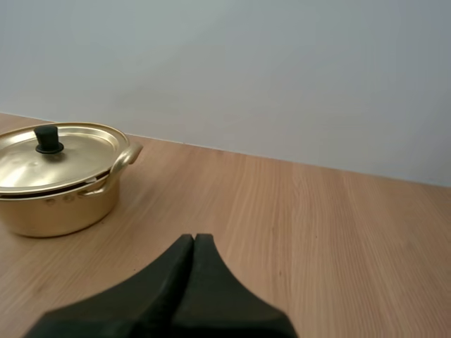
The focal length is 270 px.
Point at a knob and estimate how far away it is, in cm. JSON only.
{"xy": [46, 133], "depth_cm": 28.6}
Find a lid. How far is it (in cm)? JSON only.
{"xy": [53, 156], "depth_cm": 29.2}
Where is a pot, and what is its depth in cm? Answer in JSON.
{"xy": [61, 169], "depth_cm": 27.9}
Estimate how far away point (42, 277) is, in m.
0.252
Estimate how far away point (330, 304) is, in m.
0.251
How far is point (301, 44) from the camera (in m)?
0.393
